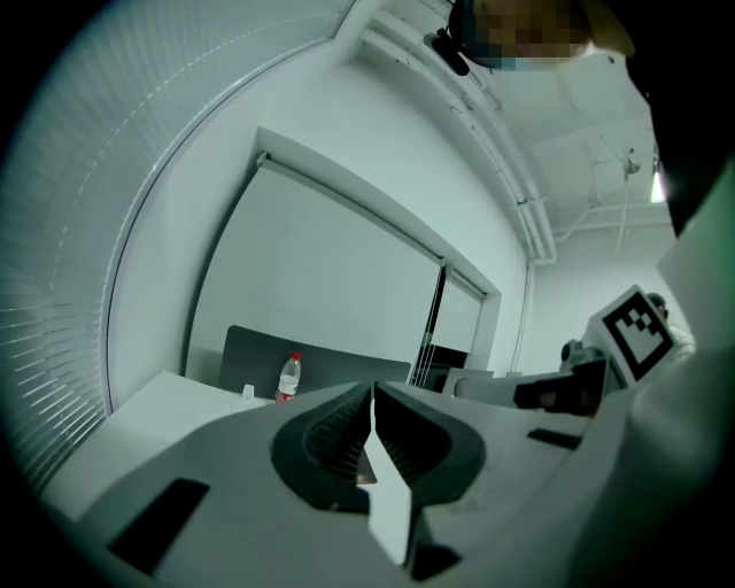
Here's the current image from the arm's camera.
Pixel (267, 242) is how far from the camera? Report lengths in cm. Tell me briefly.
The depth of pixel (267, 242) is 68.6 cm.
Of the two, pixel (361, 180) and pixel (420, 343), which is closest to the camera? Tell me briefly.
The nearer to the camera, of pixel (361, 180) and pixel (420, 343), is pixel (361, 180).
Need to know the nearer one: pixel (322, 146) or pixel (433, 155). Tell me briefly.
Out of pixel (322, 146) and pixel (433, 155), closest to the camera is pixel (322, 146).
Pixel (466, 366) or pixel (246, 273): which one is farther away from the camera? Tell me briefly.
Of pixel (466, 366) and pixel (246, 273), the one with the larger depth is pixel (466, 366).
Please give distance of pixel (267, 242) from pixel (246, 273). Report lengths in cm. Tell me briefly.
Pixel (267, 242) and pixel (246, 273) are 16.3 cm apart.
